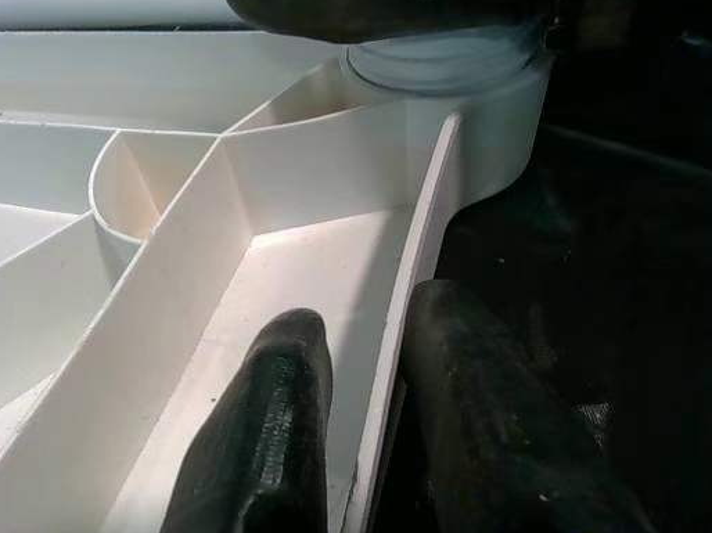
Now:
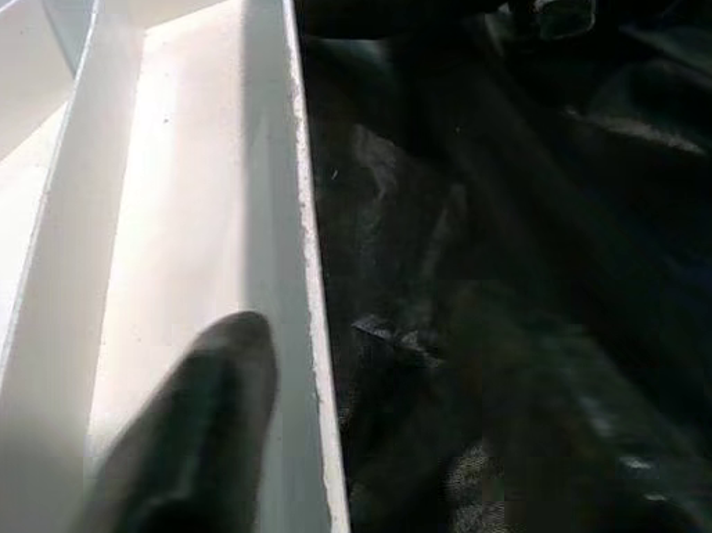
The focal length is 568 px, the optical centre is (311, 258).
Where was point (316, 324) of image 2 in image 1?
moved
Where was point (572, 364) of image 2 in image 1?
on the gripper
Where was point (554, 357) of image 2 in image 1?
on the gripper
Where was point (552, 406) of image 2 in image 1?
on the gripper
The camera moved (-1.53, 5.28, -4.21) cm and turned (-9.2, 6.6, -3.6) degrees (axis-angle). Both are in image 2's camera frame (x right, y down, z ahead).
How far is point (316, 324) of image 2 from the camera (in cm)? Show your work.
In image 1: it moved, so can't triangulate
Depth ≈ 8.4 cm
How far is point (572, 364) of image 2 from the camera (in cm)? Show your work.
In image 1: it moves with the camera, so can't triangulate
Depth ≈ 7.1 cm
